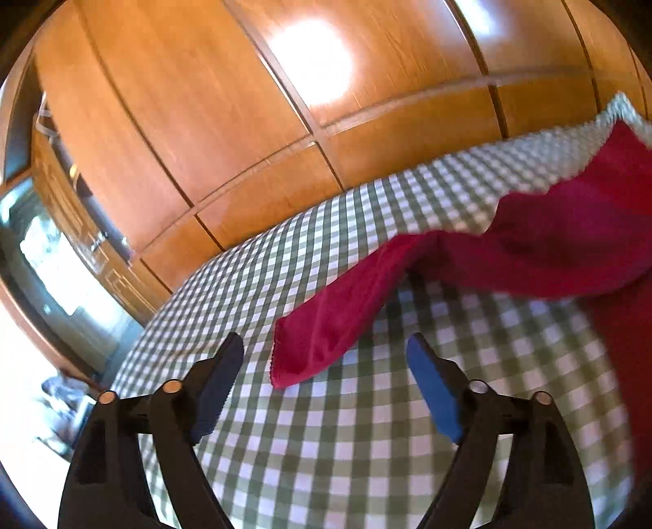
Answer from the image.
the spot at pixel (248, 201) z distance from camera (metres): 0.59
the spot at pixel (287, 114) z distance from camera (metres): 0.45
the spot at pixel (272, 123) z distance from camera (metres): 0.46
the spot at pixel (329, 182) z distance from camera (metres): 0.54
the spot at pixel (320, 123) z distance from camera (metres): 0.46
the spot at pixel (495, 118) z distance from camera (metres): 0.39
